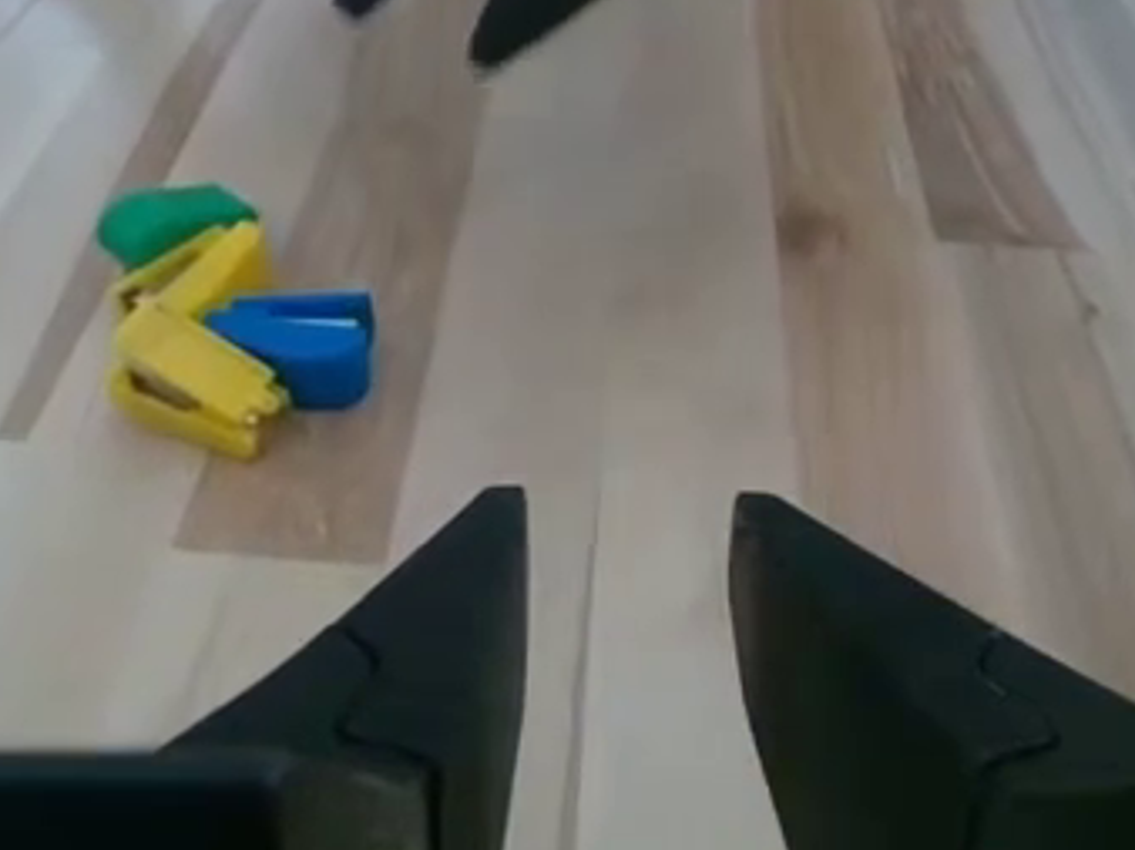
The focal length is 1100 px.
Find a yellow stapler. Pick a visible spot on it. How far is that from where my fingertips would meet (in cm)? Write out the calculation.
Where the fingertips would meet: at (635, 534), depth ≈ 10.9 cm
Yellow stapler: at (196, 391), depth ≈ 24.2 cm
Forward = object depth - fingertip depth = 24.2 - 10.9 = 13.3 cm
Right of the fingertips ≈ -8.4 cm
Down from the fingertips ≈ -0.9 cm
Total distance = √(forward² + right² + down²) = √(13.3² + (-8.4)² + (-0.9)²) = 15.8 cm
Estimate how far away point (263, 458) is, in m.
0.25
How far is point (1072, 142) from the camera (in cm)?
32.9
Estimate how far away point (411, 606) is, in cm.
7.8
